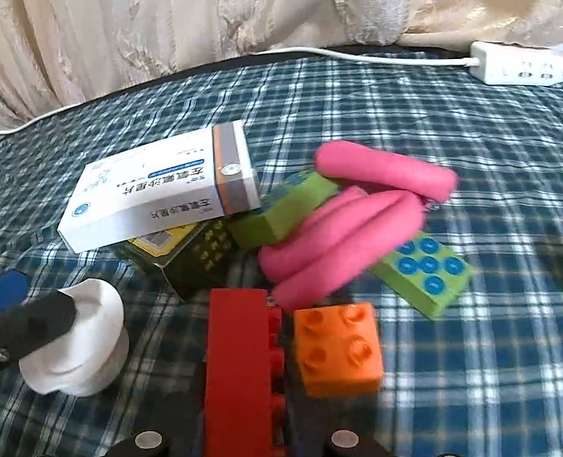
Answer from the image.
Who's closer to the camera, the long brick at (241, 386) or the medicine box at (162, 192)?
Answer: the long brick
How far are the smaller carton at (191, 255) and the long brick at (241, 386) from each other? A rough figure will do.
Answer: 8 cm
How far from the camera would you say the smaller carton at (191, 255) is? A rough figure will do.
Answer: 16 cm
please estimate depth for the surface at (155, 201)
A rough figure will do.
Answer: 15 cm
